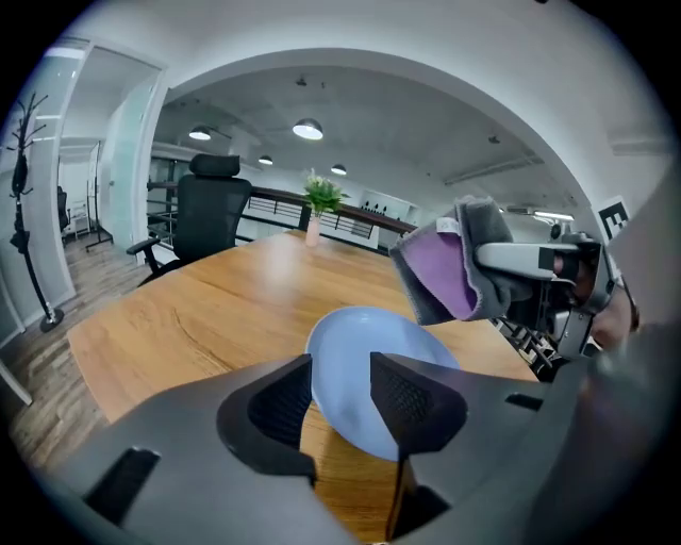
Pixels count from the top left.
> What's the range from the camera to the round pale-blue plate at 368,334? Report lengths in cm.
Approximately 27.5 centimeters.
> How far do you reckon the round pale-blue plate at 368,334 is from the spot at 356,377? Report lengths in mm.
Approximately 89 millimeters.
